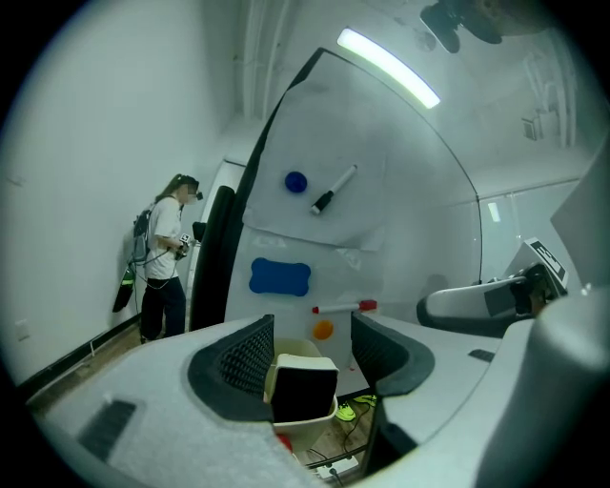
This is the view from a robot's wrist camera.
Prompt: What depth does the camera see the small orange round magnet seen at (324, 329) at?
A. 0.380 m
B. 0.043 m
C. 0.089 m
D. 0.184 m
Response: D. 0.184 m

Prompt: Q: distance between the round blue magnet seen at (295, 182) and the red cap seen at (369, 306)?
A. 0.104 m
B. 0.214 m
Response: B. 0.214 m

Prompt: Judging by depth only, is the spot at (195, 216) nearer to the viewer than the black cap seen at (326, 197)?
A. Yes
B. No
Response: B. No

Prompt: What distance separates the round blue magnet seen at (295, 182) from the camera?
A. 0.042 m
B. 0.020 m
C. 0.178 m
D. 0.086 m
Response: C. 0.178 m

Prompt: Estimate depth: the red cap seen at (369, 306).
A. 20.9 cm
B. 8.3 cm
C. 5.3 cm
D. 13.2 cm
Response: A. 20.9 cm

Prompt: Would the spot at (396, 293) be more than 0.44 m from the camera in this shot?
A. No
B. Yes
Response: A. No

